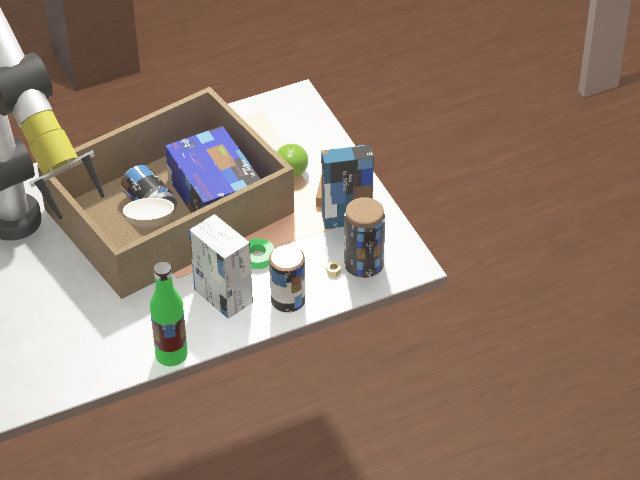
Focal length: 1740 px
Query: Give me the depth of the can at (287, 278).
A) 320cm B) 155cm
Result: A
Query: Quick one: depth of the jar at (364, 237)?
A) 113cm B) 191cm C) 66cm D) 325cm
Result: D
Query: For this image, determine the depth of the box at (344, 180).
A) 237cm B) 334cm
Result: B
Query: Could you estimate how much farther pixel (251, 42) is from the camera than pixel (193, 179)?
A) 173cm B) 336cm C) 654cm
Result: A
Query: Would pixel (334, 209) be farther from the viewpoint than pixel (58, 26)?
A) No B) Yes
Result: A
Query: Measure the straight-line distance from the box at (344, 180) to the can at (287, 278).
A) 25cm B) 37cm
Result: A
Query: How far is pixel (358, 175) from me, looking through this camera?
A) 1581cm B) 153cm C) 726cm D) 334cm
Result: D
